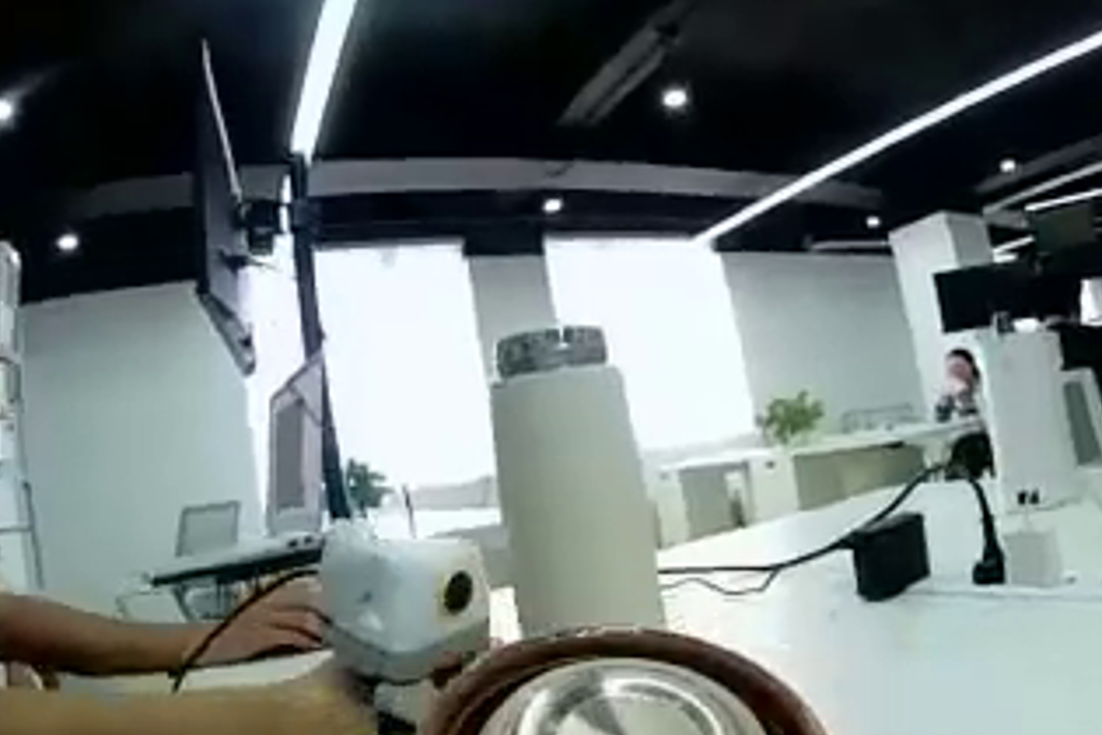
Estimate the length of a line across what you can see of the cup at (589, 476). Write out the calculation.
Actual span ~ 6.5 cm
Endpoints: (497, 484), (646, 472)
Span in pixels = sqrt((646 - 497)**2 + (484 - 472)**2) = 149 px
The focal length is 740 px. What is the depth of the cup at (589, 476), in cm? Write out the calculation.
Distance = focal length * actual span / span in pixels = 740 * 6.5 / 149 = 32.3 cm
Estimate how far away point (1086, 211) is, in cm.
241.0
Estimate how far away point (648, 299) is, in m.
5.574
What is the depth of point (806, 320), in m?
5.773
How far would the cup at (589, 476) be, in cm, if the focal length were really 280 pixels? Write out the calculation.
Distance = focal length * actual span / span in pixels = 280 * 6.5 / 149 = 12.2 cm
